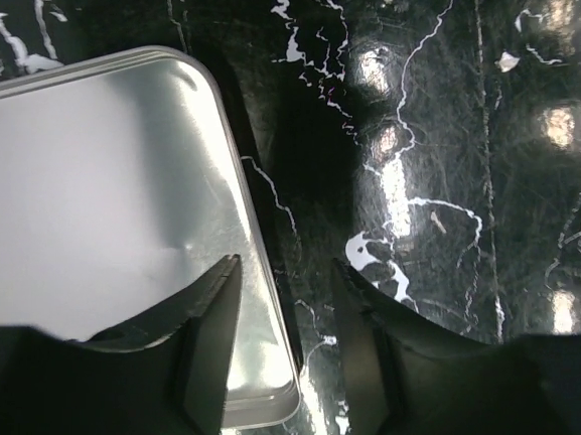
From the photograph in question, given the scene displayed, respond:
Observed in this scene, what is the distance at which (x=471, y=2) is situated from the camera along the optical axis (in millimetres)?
133

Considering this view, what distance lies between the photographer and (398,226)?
166mm

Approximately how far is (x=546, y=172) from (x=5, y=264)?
0.244 m

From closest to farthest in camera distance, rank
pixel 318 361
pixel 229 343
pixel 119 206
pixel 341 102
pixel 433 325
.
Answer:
pixel 433 325 < pixel 229 343 < pixel 341 102 < pixel 119 206 < pixel 318 361

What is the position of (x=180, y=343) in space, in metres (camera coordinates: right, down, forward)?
(-0.020, 0.023, 0.071)

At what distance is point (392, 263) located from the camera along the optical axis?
0.570 feet

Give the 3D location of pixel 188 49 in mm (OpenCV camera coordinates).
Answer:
(-38, -62, 144)

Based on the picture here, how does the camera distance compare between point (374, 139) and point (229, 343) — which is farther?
point (374, 139)

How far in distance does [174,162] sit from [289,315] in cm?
8.8

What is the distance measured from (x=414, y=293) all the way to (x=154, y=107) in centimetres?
13.7

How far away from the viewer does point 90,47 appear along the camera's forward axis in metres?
0.146

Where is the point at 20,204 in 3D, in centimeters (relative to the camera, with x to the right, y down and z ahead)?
(-12.1, -0.6, 17.4)

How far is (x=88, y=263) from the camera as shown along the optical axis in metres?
0.184

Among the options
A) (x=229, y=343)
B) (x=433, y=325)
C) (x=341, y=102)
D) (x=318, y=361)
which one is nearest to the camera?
(x=433, y=325)

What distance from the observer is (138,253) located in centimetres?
17.9

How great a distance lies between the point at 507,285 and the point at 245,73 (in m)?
0.145

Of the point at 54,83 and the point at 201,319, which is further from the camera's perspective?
the point at 54,83

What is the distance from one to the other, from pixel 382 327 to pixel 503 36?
116 mm

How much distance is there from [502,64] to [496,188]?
47 millimetres

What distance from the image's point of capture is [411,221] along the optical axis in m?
0.165

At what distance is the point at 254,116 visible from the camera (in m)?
0.152

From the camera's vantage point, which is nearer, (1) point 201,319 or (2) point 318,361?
(1) point 201,319

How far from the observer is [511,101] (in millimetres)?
144
